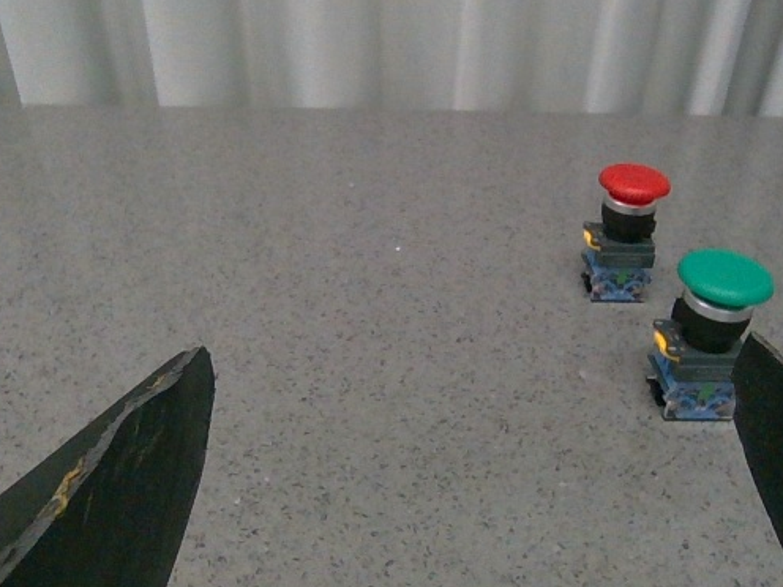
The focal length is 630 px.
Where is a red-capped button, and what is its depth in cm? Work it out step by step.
Position in the image: (632, 182)
Opposite edges: (602, 185), (670, 185)
Size in the image = 670 - 602 = 68 px
True size ≈ 3.6 cm
Depth = focal length · true size / size in the image = 630 · 3.6 / 68 = 33.4 cm
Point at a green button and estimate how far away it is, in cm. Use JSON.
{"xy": [723, 276], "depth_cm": 26.1}
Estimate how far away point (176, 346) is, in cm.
33.5
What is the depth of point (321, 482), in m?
0.260
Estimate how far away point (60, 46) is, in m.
0.655
